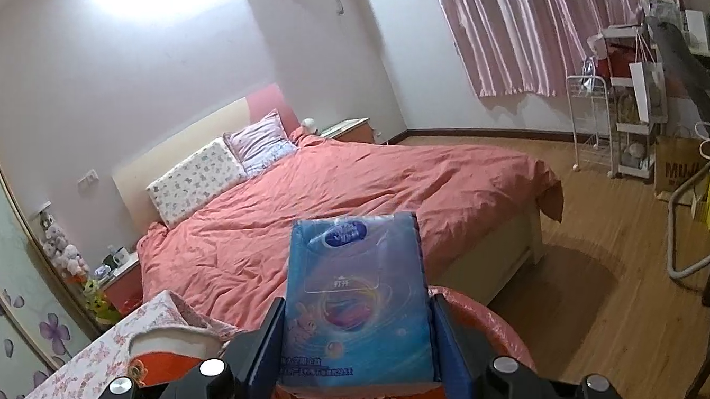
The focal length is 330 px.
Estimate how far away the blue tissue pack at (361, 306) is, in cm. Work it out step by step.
Real size ≈ 4.8 cm
Opposite edges: (286, 312), (428, 302)
Size in the image = sqrt((428 - 286)^2 + (312 - 302)^2) = 142 px
Depth = focal length * real size / size in the image = 330 * 4.8 / 142 = 11.2 cm
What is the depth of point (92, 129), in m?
1.705
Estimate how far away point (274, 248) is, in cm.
109.0
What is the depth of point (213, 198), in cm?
202.1
